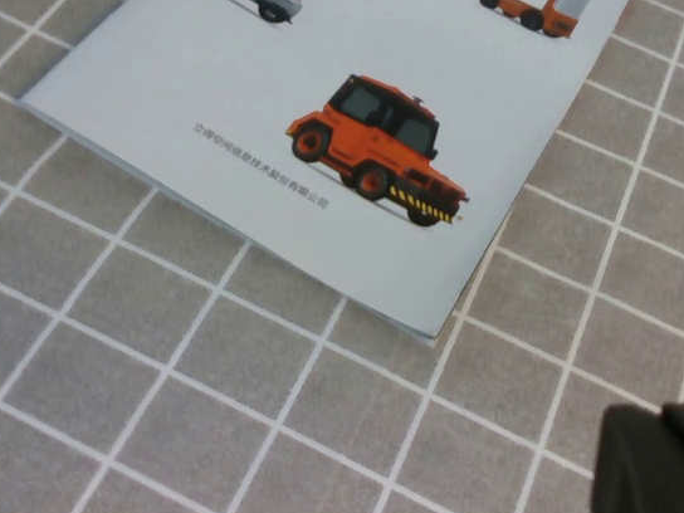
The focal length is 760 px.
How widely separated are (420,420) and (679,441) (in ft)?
0.69

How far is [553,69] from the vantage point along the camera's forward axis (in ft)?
1.32

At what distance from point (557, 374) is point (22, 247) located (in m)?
0.23

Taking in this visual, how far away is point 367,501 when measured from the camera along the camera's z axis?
11.39 inches

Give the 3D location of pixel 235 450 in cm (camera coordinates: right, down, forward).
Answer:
(-4.0, 7.4, 29.2)

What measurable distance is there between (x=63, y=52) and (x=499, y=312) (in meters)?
0.24

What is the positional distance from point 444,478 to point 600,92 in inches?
8.81

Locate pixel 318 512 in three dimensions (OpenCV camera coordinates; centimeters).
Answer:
(-0.9, 9.5, 28.5)

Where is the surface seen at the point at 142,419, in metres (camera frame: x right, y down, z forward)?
(-0.076, 0.062, 0.293)

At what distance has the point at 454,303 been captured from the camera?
32.3cm

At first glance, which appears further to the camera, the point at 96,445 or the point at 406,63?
the point at 406,63

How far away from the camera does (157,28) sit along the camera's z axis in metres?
0.38

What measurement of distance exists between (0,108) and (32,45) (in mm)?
39

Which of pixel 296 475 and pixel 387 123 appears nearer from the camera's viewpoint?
pixel 296 475

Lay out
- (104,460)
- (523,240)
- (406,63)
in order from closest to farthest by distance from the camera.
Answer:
(104,460) < (523,240) < (406,63)

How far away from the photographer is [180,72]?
36.8cm

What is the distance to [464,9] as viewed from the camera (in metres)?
0.41

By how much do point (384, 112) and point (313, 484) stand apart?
7.12 inches

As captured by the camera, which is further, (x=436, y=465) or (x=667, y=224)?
(x=667, y=224)

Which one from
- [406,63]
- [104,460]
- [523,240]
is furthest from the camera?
[406,63]

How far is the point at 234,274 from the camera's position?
325mm

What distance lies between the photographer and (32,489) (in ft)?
0.91

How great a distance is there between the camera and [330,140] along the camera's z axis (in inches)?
14.23
